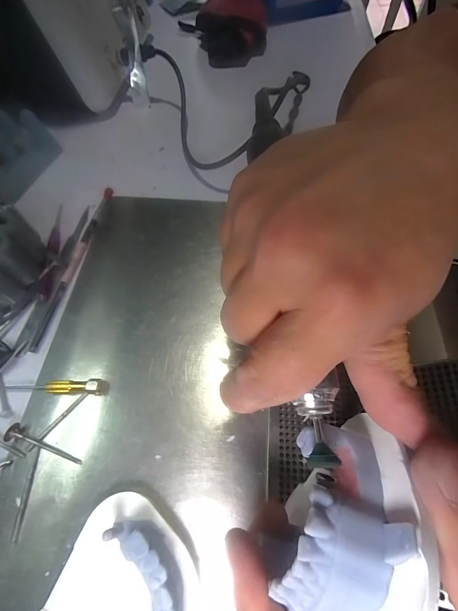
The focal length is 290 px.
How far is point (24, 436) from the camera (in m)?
0.168
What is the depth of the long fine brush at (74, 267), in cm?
23.5
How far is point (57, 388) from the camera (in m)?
0.181
